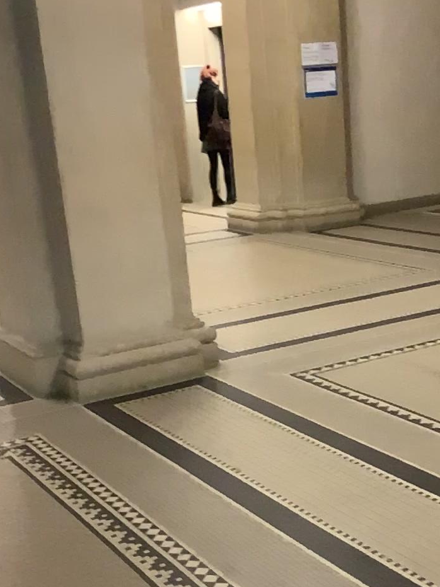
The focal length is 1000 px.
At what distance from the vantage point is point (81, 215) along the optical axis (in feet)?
16.7

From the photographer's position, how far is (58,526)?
141 inches

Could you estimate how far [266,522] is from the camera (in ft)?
11.3

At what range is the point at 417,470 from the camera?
148 inches

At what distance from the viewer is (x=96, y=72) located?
5.00m

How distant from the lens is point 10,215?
16.9ft

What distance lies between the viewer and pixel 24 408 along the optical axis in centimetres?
498

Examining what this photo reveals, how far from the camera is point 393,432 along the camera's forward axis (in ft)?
13.8
